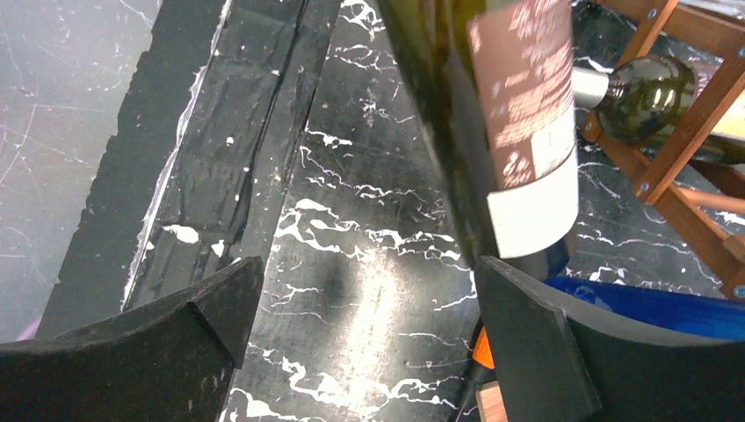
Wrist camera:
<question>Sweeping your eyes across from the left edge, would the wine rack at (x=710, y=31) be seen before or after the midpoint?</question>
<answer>after</answer>
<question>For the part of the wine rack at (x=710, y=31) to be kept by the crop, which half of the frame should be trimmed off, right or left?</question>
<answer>left</answer>
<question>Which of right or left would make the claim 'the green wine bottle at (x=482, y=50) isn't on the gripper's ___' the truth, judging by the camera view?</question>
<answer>left</answer>
